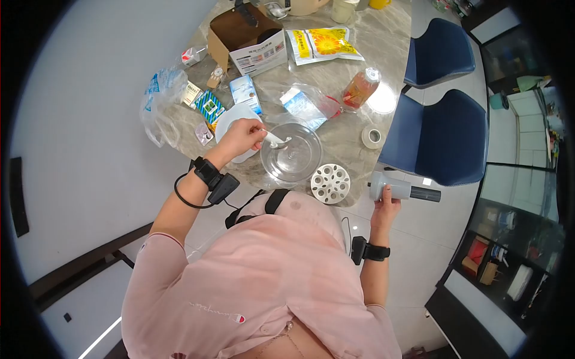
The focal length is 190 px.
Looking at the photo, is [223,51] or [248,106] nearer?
[223,51]

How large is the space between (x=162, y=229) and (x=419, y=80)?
1.297 metres

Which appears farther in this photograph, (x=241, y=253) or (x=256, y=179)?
(x=256, y=179)

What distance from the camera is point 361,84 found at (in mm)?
389

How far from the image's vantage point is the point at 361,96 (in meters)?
0.429

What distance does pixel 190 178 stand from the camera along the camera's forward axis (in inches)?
12.30

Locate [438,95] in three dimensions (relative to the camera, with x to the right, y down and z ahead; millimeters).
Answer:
(1259, -754, 1046)

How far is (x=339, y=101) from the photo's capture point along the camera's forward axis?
53.1 centimetres

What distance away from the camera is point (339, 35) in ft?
1.461

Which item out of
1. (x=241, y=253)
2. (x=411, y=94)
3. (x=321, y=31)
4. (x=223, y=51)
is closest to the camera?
(x=241, y=253)

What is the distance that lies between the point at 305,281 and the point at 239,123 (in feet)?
1.003

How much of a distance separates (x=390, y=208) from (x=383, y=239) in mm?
75

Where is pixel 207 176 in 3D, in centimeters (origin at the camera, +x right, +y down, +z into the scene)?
(-15.8, -1.5, 32.7)

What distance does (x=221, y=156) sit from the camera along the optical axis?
0.335m

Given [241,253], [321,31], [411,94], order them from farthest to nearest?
[411,94] > [321,31] > [241,253]

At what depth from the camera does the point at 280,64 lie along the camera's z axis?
515mm

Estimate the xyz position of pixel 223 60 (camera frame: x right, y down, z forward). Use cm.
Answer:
(-18.2, -34.1, 39.6)

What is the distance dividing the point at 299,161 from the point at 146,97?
554mm

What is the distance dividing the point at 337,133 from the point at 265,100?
0.808ft

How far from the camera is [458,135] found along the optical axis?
0.713m

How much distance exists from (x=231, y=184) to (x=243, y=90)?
33.1 centimetres

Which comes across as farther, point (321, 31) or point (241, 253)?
point (321, 31)

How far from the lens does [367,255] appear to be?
0.393 meters
